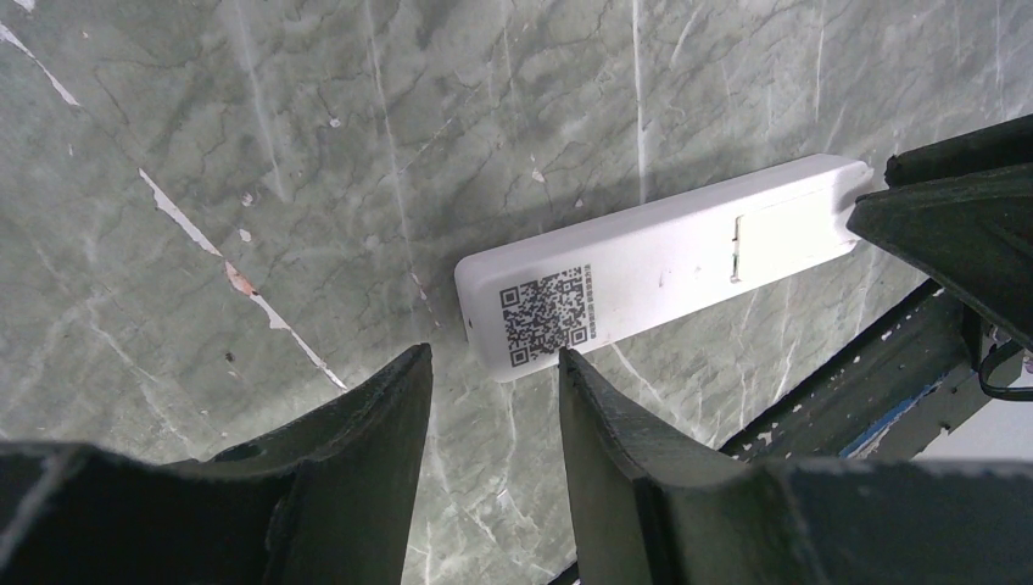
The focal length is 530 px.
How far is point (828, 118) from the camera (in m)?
0.195
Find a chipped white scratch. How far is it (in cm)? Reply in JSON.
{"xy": [73, 102], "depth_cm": 10.9}
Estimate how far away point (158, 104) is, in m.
0.115
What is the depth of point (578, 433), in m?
0.112
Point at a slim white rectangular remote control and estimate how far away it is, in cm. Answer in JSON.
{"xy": [601, 279], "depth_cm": 15.4}
